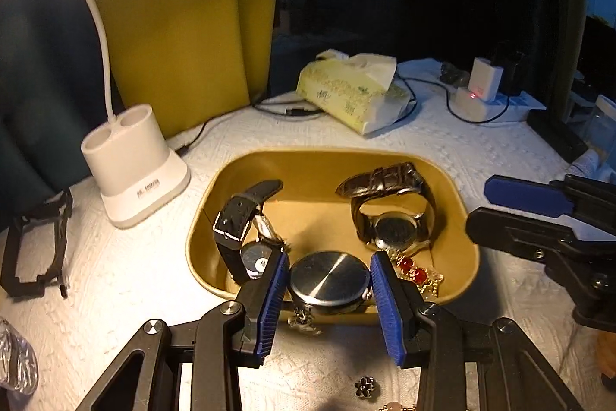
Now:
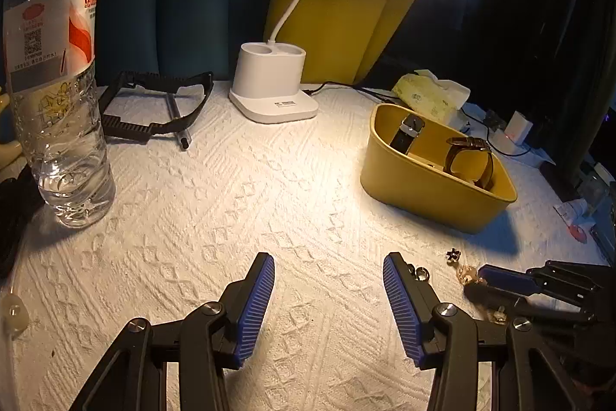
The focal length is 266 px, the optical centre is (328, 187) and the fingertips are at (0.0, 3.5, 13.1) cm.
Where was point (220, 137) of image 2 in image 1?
[90, 268]
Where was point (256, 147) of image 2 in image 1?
[120, 270]
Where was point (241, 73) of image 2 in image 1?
[94, 172]
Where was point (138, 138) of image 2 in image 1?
[36, 292]
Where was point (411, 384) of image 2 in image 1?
out of view
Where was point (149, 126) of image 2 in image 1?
[37, 280]
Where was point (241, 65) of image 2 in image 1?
[89, 165]
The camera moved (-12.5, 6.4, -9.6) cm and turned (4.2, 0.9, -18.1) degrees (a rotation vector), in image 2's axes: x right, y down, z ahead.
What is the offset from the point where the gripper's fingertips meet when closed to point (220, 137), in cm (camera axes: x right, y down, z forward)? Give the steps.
In image 1: (90, 268)
Lens distortion: too large to triangulate
Estimated depth ≈ 24.9 cm
Right of the camera ≈ -10.9 cm
Down from the camera ≈ -5.0 cm
From the fingertips = (right, down, depth) - fingertips = (-10.9, -5.0, 24.9) - (0.0, 3.5, 13.1) = (-10.9, -8.5, 11.8) cm
Is that point where the fingertips would close? no
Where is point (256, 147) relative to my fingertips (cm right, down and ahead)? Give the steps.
In image 1: (120, 270)
Lens distortion: too large to triangulate
Estimated depth ≈ 25.4 cm
Right of the camera ≈ -7.1 cm
Down from the camera ≈ -4.0 cm
From the fingertips = (right, down, depth) - fingertips = (-7.1, -4.0, 25.4) - (0.0, 3.5, 13.1) = (-7.1, -7.5, 12.3) cm
Is that point where the fingertips would close? no
